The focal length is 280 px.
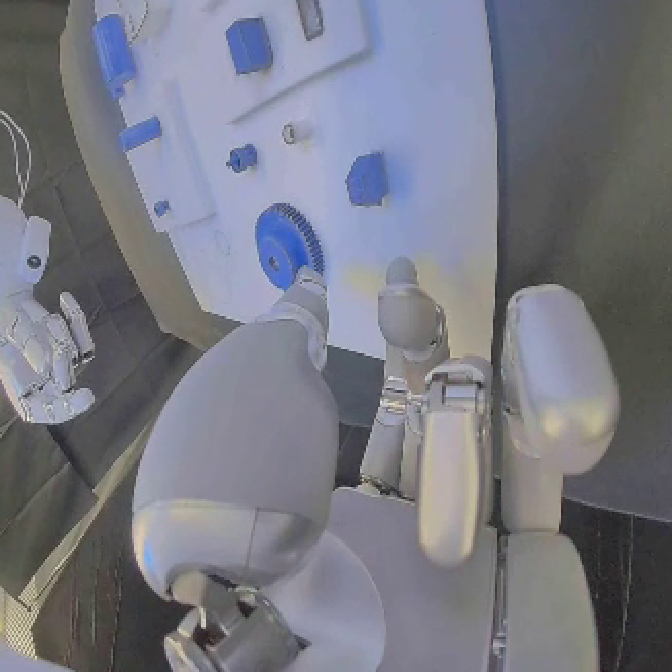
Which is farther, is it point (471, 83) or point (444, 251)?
point (444, 251)

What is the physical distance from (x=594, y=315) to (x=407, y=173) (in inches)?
4.52

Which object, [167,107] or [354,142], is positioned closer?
[354,142]

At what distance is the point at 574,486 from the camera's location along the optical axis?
0.552 feet

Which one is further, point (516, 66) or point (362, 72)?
point (362, 72)

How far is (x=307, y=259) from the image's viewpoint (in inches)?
7.45

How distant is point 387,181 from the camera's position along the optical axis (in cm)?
13.8

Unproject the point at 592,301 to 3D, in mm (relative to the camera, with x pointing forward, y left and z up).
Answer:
(104, -129, 14)

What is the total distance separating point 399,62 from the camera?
0.331ft

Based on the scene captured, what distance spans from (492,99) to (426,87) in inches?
1.15

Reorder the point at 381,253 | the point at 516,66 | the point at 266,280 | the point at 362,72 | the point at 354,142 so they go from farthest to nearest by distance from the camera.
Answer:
the point at 266,280, the point at 381,253, the point at 354,142, the point at 362,72, the point at 516,66

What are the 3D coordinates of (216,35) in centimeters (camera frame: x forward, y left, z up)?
(13.6, 8.1, 15.8)

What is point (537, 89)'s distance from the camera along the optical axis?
7.8cm

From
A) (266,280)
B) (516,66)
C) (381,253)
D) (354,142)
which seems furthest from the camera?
(266,280)

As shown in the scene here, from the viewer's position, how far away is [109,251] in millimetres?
867

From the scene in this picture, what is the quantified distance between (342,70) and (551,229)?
119 mm

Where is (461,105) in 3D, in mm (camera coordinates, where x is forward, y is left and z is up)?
(97, -53, 80)

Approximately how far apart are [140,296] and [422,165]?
126.4 cm

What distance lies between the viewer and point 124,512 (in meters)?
0.81

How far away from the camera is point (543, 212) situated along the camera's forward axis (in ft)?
0.34

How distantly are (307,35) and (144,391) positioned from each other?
1381 millimetres

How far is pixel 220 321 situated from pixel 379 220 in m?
0.31

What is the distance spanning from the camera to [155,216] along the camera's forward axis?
0.30 m
